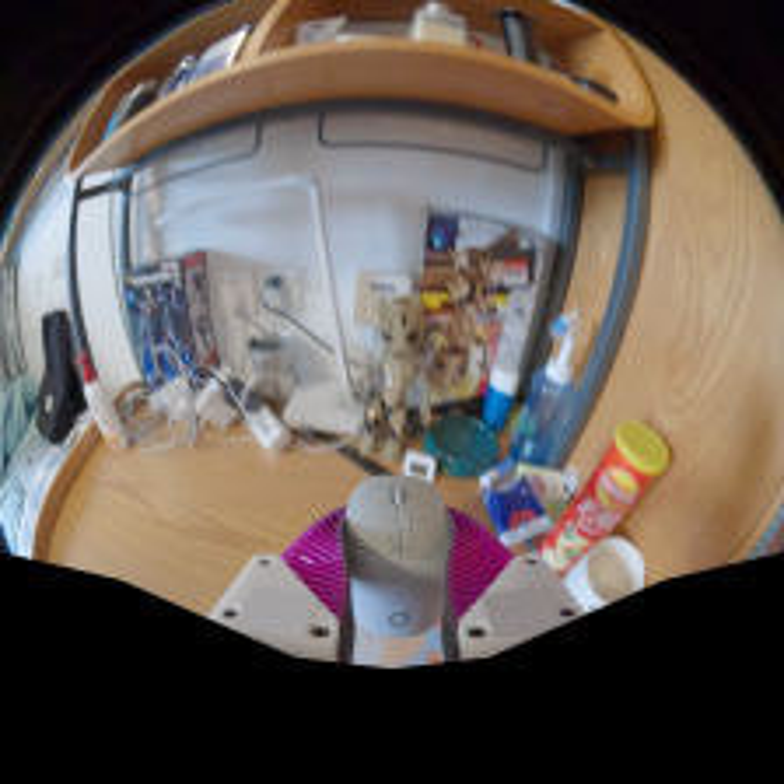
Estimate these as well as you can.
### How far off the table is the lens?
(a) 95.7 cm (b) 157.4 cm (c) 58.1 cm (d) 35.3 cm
(d) 35.3 cm

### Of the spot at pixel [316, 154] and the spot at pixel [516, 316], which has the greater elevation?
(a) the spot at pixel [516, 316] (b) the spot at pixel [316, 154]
(b) the spot at pixel [316, 154]

